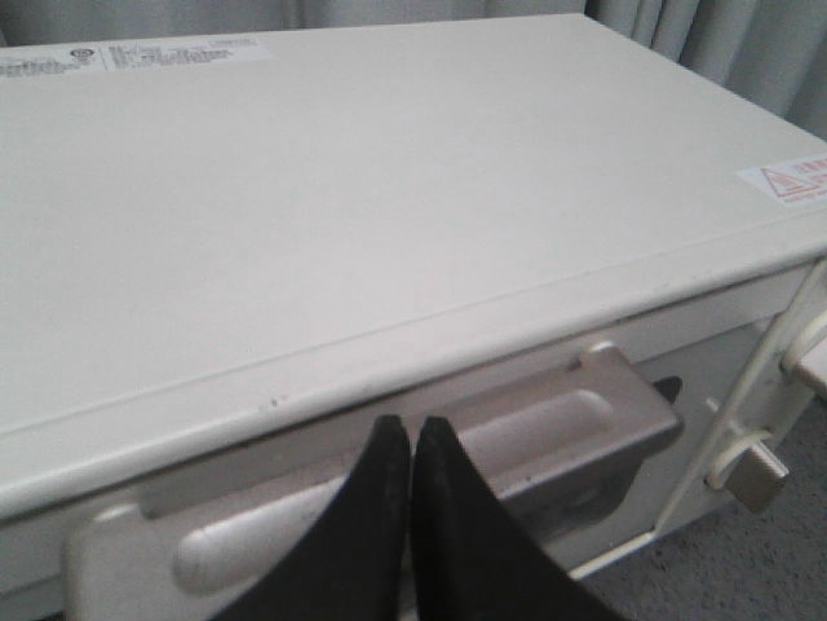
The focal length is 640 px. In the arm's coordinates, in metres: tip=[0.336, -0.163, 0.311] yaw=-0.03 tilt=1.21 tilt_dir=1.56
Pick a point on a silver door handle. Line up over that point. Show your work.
Silver door handle: pixel (569, 428)
Where the gripper would land: (411, 466)
Gap right in the image ≈ 0.034 m
Gap up in the image ≈ 0.020 m
Image right, in the arm's axes = (cos(yaw), sin(yaw)) = (cos(-0.03), sin(-0.03)) = (1.000, -0.030)
Image up, in the arm's axes = (-sin(yaw), cos(yaw)) = (0.030, 1.000)
Move = gap right × image right + gap up × image up = 0.034 × (1.000, -0.030) + 0.020 × (0.030, 1.000) = (0.035, 0.019) m
Goal = tip + move = (0.336, -0.163) + (0.035, 0.019) = (0.371, -0.144) m
Length of the move = √(0.035² + 0.019²) = 0.040 m
Lined up before the move (within 0.02 m)? 0.040 ≥ 0.02, so no
